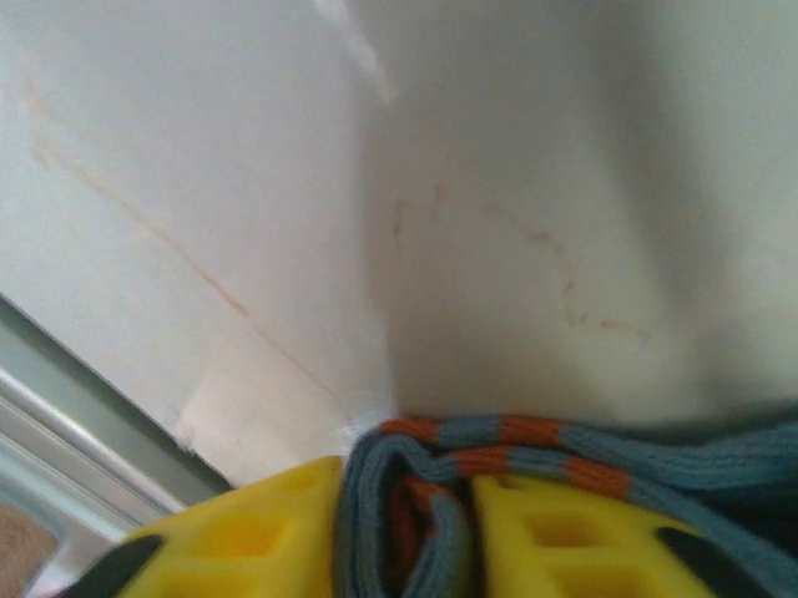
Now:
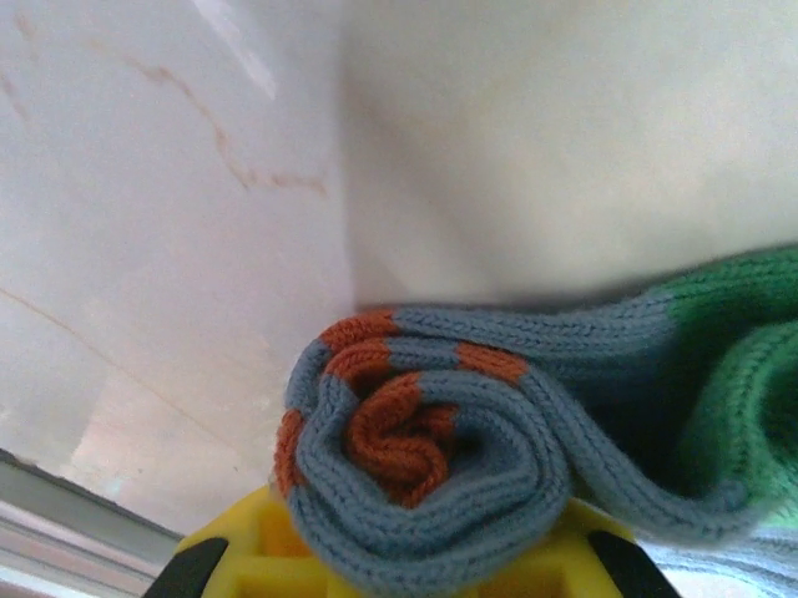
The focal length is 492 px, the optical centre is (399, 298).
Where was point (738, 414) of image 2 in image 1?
out of view
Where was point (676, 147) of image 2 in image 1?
out of view
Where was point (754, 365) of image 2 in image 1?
out of view
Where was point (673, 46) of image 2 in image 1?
out of view
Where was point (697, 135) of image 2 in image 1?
out of view
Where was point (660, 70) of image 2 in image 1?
out of view
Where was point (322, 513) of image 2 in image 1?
on the gripper
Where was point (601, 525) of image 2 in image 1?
on the gripper
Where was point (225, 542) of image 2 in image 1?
on the gripper
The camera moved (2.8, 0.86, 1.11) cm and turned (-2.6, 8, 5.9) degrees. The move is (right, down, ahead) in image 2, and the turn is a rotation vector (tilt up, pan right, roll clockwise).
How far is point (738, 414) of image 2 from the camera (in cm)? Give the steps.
In image 1: out of view, so can't triangulate
Depth by eye ≈ 5.9 cm
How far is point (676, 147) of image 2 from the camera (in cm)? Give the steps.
In image 1: out of view, so can't triangulate
Depth by eye ≈ 4.7 cm
